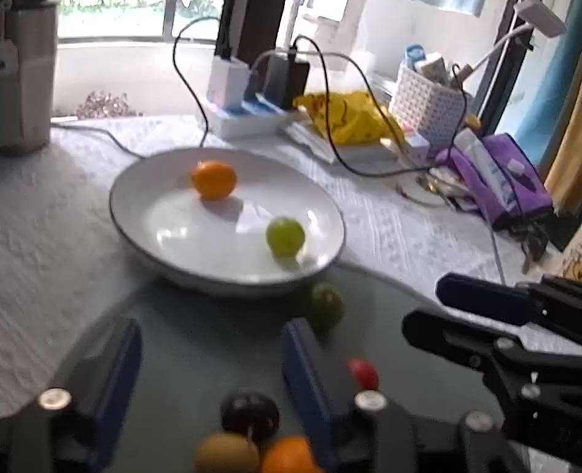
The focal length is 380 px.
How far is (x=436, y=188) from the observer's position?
1.524 feet

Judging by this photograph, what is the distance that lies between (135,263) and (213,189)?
0.095 m

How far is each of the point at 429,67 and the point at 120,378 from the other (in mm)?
545

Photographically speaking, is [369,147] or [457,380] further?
[369,147]

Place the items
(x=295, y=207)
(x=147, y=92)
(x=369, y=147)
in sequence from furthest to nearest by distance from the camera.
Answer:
(x=147, y=92)
(x=369, y=147)
(x=295, y=207)

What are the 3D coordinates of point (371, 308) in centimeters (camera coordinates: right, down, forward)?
(6.1, 5.2, 27.4)

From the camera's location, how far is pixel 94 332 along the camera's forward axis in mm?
189

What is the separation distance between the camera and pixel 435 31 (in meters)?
1.598

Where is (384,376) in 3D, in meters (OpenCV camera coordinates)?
(0.064, 0.089, 0.228)

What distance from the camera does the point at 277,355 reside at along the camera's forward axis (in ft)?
0.718

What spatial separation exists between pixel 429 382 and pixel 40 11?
0.419 meters

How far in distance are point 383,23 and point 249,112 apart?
204.5cm

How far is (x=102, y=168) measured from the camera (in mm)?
316

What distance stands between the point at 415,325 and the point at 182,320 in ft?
0.442

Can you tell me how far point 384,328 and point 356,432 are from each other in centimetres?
19.5

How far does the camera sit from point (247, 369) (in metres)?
0.205

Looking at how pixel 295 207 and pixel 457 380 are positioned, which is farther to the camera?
pixel 295 207

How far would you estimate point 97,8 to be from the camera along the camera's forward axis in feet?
4.613

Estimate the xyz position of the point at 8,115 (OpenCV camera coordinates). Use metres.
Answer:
(-0.241, -0.110, 0.249)

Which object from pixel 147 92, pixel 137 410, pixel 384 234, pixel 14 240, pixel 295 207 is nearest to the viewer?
pixel 137 410

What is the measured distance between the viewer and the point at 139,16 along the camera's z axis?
1.550 meters

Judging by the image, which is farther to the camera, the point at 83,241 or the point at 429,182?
the point at 429,182

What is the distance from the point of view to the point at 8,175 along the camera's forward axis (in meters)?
0.266
